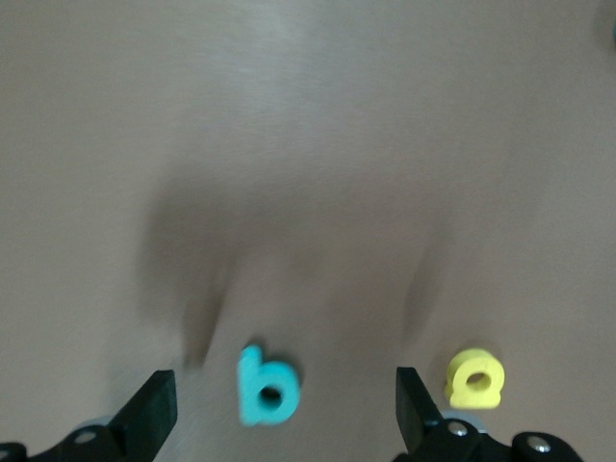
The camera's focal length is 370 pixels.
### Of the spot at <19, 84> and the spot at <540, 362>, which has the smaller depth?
the spot at <19, 84>

